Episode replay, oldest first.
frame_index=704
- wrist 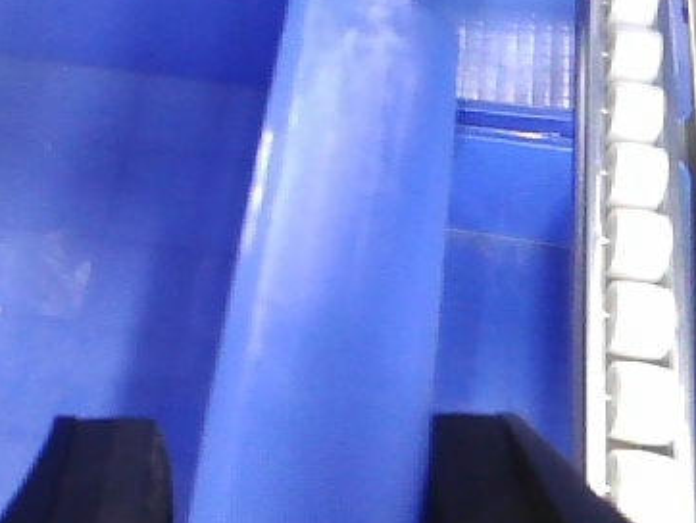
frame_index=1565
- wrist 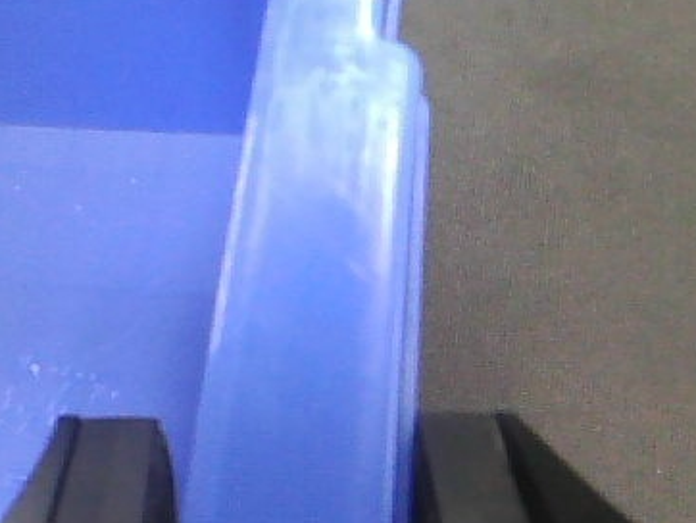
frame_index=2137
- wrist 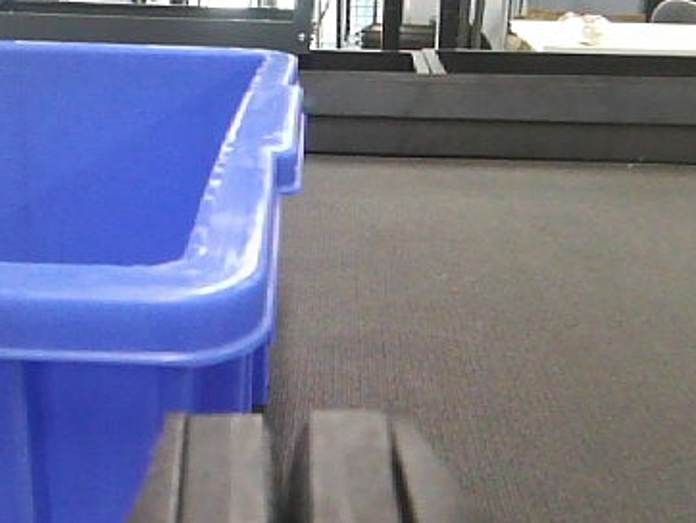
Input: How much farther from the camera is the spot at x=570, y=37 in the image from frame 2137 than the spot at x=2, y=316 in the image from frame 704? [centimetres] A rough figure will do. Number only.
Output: 204
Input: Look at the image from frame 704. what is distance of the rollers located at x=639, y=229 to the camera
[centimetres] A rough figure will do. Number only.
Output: 43
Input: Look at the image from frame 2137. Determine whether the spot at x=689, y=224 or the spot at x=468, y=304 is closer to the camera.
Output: spot at x=468, y=304
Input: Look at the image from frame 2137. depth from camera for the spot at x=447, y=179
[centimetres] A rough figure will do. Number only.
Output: 92
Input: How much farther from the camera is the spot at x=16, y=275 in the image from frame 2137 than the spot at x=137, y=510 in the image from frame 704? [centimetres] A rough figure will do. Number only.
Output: 9
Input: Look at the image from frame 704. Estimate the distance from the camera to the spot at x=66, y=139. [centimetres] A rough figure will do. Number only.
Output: 30
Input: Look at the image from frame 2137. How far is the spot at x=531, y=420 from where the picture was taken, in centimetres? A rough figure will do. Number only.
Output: 49
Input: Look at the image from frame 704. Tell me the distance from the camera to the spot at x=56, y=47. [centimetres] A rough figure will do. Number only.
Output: 31
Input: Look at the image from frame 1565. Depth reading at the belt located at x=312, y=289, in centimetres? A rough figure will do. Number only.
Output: 11
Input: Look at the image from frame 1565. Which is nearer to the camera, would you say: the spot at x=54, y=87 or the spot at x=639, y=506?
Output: spot at x=54, y=87
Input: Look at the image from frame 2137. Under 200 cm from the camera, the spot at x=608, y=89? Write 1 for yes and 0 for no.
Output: 1
